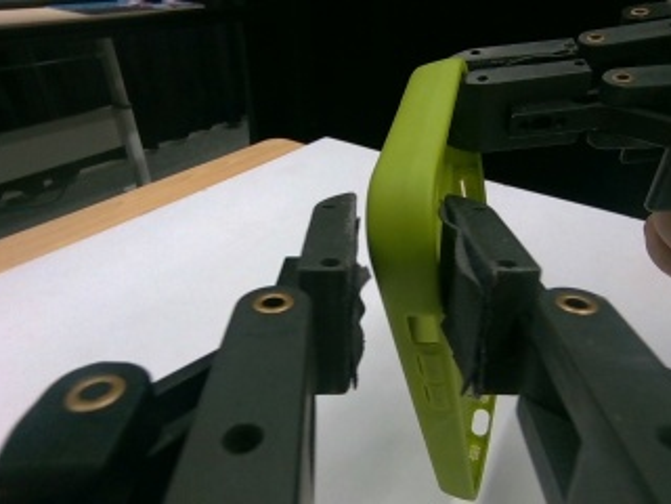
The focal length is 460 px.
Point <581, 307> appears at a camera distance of 7.3 centimetres.
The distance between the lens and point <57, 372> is 28.4 centimetres.
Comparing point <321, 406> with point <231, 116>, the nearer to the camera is point <321, 406>.
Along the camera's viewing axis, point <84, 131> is 170.8 centimetres out.
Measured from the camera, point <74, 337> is 30.9 centimetres away.
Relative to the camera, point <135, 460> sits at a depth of 5.8 centimetres.
